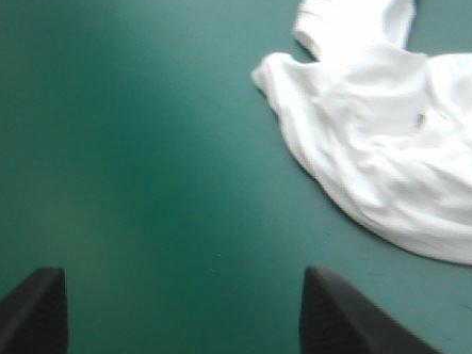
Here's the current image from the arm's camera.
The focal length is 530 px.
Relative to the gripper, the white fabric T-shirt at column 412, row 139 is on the right.
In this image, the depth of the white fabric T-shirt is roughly 41cm.
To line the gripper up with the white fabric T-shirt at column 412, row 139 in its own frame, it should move 18cm right and 5cm down.
